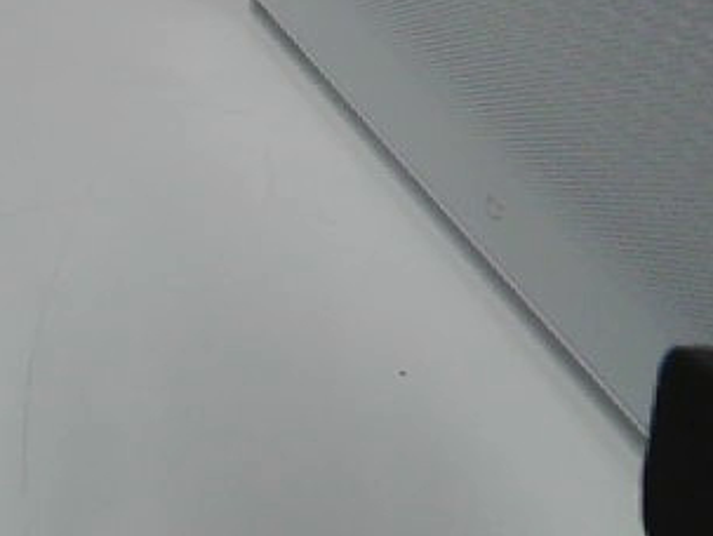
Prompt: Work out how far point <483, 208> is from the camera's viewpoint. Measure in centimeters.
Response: about 45.5 cm

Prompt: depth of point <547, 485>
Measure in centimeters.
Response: about 41.7 cm

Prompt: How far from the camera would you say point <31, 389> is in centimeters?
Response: about 41.0 cm

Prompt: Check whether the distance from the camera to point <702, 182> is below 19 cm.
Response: no

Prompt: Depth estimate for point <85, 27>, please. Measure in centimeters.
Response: about 52.8 cm

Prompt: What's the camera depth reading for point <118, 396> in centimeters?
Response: about 41.3 cm

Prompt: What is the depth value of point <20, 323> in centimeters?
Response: about 42.6 cm

